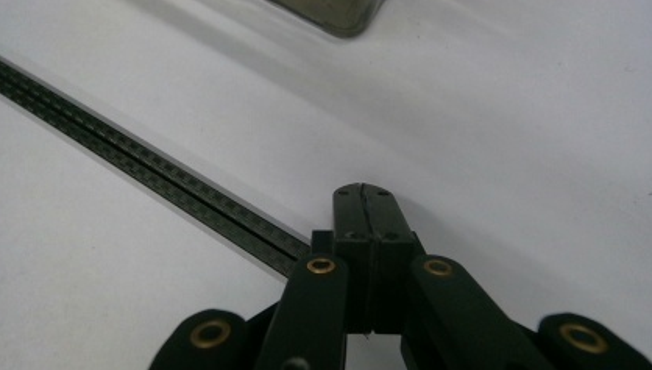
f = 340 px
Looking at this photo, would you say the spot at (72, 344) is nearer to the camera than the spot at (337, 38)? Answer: Yes
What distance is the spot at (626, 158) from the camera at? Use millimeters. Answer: Roughly 122 mm.
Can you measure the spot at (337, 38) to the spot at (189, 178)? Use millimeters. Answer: approx 78 mm
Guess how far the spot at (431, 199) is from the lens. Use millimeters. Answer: Roughly 114 mm.
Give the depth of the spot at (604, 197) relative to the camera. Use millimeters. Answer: Somewhere near 116 mm.
